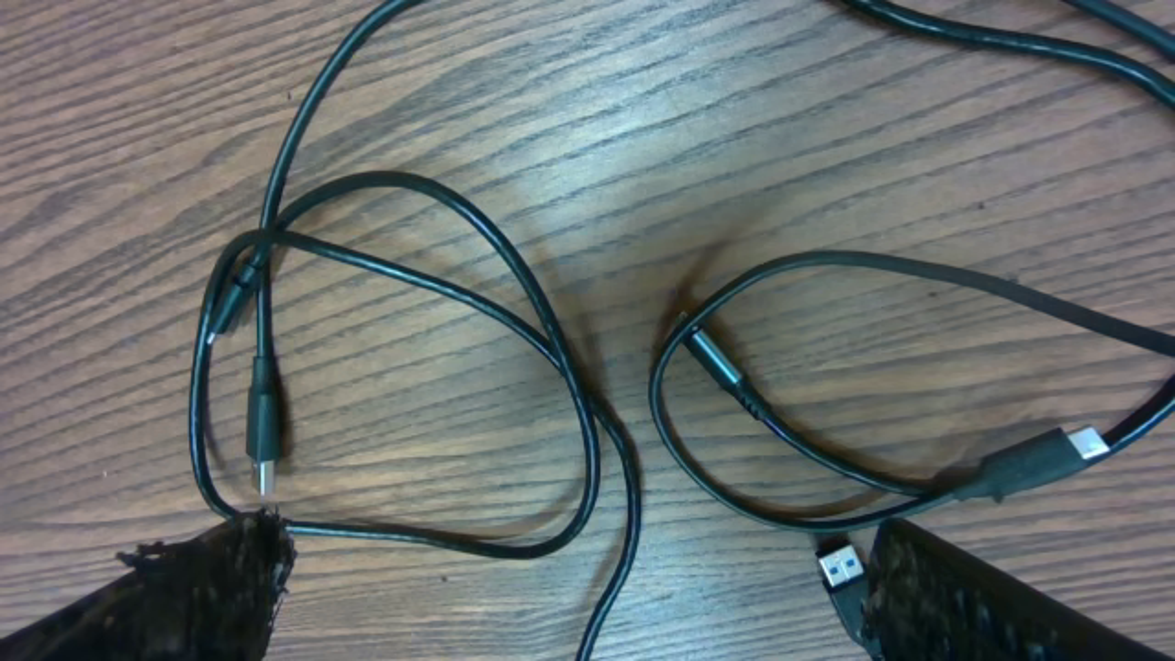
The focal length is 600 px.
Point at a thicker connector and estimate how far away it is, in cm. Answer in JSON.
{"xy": [1041, 459], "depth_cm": 17.1}
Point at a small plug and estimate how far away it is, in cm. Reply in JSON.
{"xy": [263, 432], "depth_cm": 21.1}
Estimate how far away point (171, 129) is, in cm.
20.1
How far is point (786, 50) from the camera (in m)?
0.172
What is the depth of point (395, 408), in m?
0.214
